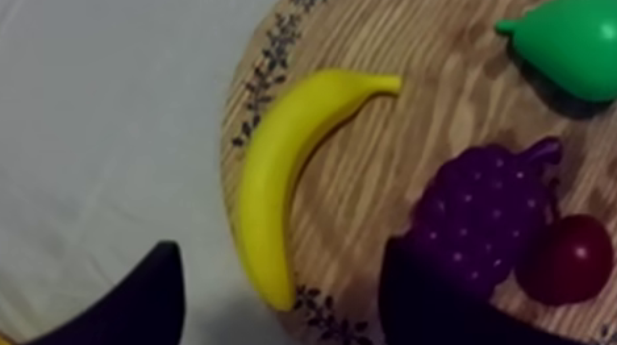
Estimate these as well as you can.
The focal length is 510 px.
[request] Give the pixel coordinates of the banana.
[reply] column 287, row 169
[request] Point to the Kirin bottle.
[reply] Not in the image.
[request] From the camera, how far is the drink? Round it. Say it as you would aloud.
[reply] Not in frame.
